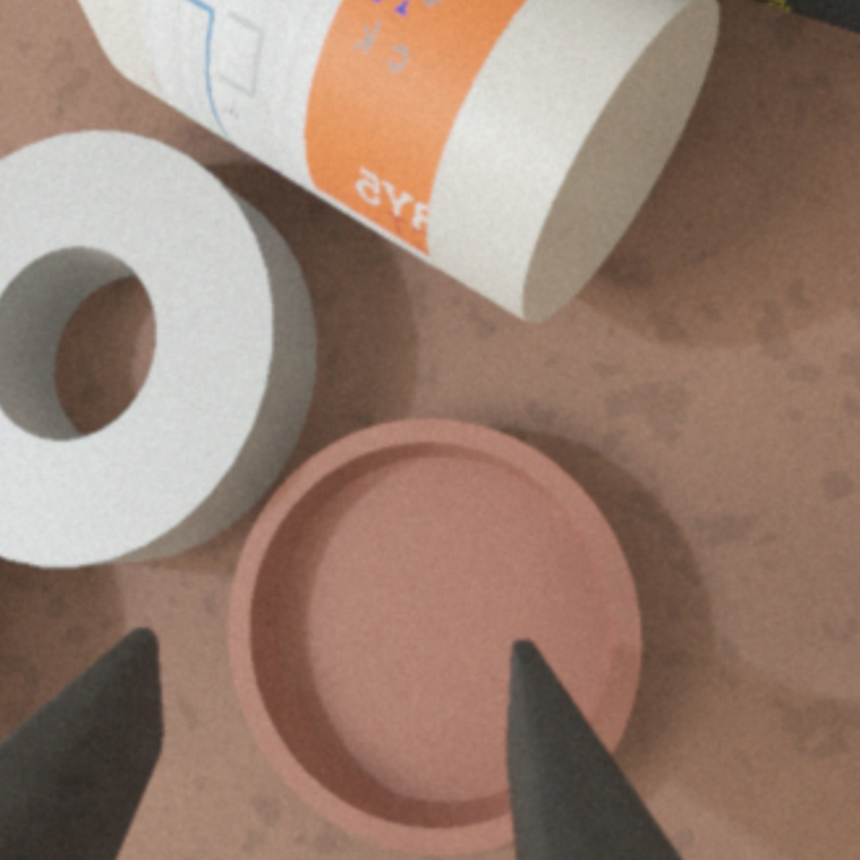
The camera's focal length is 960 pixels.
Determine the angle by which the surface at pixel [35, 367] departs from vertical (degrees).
around 0 deg
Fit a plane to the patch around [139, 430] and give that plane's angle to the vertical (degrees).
around 90 deg
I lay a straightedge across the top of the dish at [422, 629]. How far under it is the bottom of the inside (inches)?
around 0.3 in
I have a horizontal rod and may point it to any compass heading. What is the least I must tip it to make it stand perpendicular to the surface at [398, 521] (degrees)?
around 90 deg
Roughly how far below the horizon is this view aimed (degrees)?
around 75 deg
